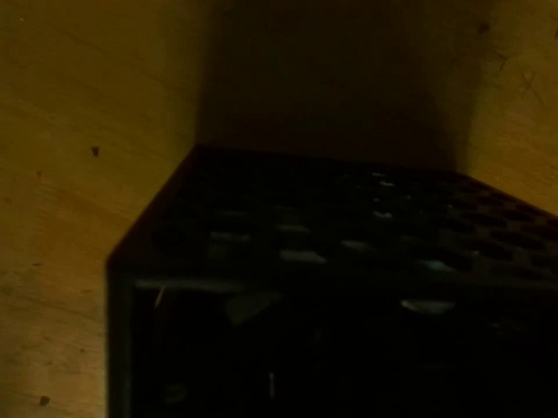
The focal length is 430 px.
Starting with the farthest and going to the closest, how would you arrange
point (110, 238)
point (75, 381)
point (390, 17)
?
point (75, 381)
point (110, 238)
point (390, 17)

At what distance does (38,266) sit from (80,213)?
3.6cm

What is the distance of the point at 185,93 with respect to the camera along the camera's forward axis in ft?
0.632

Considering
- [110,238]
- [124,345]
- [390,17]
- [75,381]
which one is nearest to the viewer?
[124,345]

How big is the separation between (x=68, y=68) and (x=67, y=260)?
0.091 m

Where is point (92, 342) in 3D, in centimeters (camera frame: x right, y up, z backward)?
(-9.8, -7.1, -23.0)

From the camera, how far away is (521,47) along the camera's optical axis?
0.194 metres

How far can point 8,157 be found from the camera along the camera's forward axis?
0.198 metres

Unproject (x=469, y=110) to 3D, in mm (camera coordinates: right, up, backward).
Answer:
(92, 48, -202)

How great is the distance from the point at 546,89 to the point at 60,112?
0.740 ft

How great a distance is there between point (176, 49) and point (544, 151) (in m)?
0.184

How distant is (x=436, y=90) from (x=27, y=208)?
7.86 inches

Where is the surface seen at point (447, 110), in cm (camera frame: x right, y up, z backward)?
(8.1, 4.8, -20.1)

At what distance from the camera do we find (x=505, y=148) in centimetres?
20.9

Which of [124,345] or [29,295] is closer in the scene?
[124,345]

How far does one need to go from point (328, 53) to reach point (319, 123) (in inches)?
1.22

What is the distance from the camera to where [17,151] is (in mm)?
197

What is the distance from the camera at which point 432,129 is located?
0.204 metres

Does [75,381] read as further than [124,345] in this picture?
Yes

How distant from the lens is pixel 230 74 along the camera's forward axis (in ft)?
0.627

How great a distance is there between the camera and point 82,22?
182 millimetres

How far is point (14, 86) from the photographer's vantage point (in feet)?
0.618

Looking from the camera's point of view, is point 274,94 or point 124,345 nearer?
point 124,345
